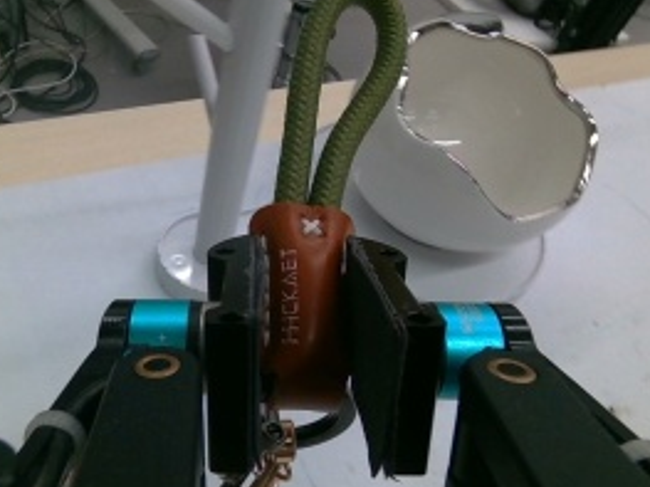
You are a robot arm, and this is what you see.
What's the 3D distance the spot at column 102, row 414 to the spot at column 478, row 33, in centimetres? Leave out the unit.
31.0
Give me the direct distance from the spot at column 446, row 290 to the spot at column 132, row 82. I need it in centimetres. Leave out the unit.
138.5
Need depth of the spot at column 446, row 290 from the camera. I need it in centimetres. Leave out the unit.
31.4
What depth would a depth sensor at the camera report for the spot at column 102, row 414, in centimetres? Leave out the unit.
5.9
